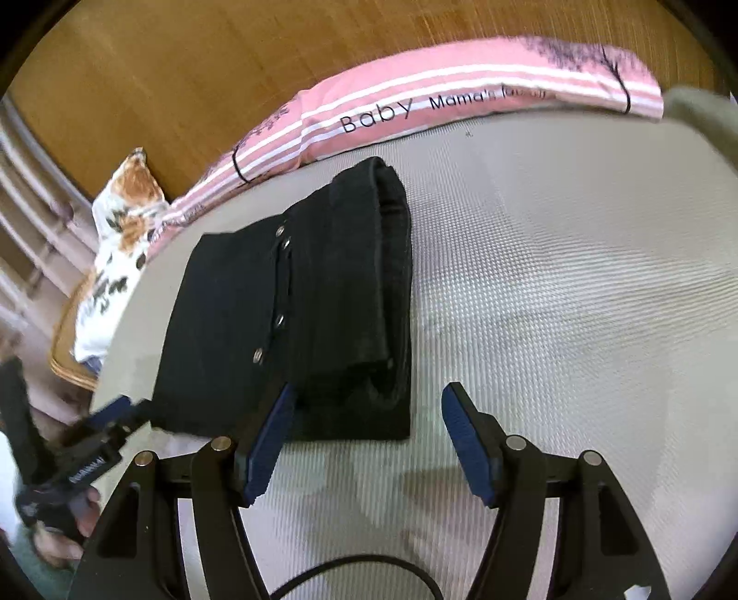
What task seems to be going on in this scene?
Folding clothing
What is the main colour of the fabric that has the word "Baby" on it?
Pink
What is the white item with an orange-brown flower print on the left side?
A pillow or cushion
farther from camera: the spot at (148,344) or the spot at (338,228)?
the spot at (148,344)
